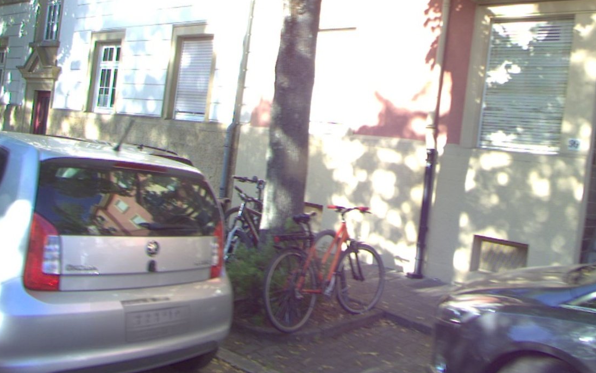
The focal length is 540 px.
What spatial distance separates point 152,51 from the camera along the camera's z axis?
12.3 metres

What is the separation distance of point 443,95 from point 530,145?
1423 millimetres

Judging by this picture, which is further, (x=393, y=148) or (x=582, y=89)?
(x=393, y=148)

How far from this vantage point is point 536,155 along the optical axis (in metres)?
6.62

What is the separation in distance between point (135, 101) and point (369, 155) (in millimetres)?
6660

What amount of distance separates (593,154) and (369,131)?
10.8 ft

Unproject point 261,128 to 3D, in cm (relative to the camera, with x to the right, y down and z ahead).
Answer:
(-65, -104, 992)

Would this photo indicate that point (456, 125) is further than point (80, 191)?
Yes

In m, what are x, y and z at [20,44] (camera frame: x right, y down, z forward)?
(-8.09, -4.03, 16.77)

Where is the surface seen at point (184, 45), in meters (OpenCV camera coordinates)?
(-2.43, -2.93, 11.91)

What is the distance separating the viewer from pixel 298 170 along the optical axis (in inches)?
216

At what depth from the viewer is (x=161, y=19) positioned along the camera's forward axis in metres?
12.2

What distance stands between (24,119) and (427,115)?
12.9m

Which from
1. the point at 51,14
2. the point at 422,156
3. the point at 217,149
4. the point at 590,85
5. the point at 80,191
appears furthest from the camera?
the point at 51,14

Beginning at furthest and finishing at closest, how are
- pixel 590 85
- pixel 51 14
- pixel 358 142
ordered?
pixel 51 14 → pixel 358 142 → pixel 590 85

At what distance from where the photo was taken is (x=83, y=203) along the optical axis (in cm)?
301

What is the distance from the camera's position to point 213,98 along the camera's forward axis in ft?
35.6

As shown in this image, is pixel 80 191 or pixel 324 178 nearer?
pixel 80 191

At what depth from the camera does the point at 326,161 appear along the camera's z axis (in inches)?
348

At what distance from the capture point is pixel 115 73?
45.4 feet

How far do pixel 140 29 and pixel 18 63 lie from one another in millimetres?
6179

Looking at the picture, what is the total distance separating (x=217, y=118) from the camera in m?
10.8

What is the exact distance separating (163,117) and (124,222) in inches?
307
